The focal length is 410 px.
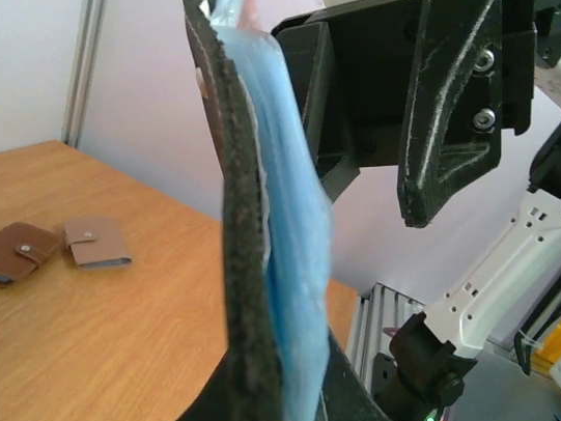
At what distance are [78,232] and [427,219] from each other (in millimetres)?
593

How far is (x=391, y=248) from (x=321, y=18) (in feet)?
2.24

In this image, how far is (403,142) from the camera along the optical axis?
10.5cm

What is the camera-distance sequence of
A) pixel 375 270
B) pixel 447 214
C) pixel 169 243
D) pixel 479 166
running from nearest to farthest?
1. pixel 479 166
2. pixel 169 243
3. pixel 447 214
4. pixel 375 270

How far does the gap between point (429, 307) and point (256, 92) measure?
46.2 centimetres

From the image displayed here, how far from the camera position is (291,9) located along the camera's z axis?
0.69 metres

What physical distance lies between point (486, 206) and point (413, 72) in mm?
683

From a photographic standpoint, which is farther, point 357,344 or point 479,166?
point 357,344

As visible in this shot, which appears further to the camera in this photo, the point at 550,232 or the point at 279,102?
the point at 550,232

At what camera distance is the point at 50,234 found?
56.9cm

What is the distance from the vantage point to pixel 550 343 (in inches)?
29.97

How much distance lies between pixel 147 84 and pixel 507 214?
71.8 centimetres

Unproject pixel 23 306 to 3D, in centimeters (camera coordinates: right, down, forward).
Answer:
(-30.1, 11.2, 47.6)

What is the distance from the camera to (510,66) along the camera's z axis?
15.1cm

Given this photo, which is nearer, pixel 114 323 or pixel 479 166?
pixel 479 166

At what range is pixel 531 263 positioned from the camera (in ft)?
1.36

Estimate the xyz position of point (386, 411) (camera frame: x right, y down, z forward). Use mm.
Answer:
(133, 251, 510)

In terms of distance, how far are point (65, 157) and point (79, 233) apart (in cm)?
28.9

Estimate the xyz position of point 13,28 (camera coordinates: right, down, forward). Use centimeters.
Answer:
(-43.5, -29.8, 65.2)

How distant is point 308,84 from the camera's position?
0.438 feet

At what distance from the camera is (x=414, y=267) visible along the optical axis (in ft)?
2.59

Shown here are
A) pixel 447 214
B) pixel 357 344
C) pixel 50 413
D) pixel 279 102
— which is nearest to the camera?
pixel 279 102

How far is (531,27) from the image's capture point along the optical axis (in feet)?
0.47
